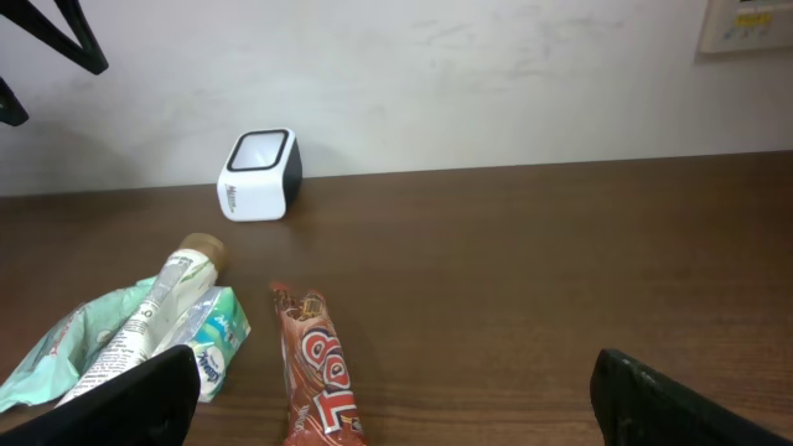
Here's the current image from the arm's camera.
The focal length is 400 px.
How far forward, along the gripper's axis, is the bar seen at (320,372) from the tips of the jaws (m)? 0.138 meters
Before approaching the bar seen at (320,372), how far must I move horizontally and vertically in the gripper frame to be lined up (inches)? 2.0 inches to the left, then 5.5 inches down
